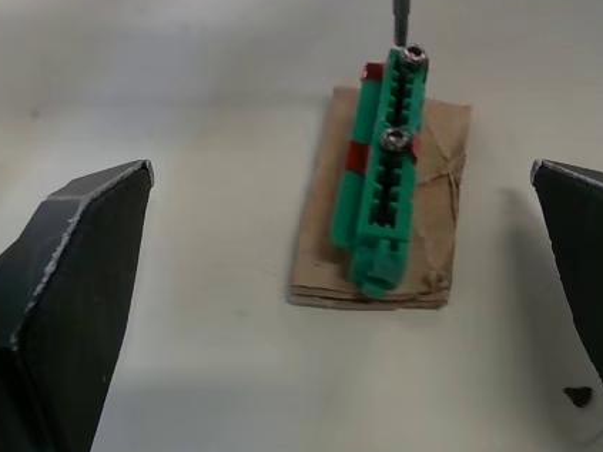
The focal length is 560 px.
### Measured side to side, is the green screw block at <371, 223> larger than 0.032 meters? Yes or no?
No.

